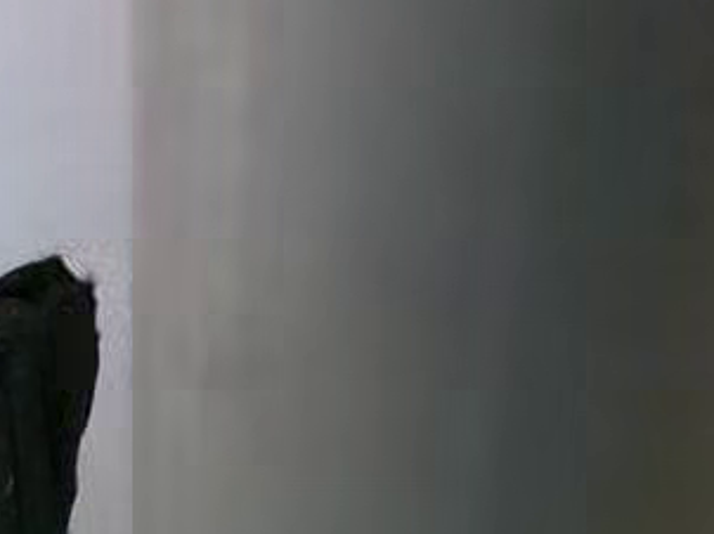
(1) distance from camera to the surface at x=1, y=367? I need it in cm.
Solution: Depth: 7.6cm.
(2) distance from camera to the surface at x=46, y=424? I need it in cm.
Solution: Depth: 8.2cm.
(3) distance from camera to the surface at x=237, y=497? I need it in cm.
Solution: Depth: 6.6cm.
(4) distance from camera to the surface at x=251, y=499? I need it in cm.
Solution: Depth: 6.5cm.
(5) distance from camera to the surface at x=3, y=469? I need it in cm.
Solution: Depth: 7.3cm.
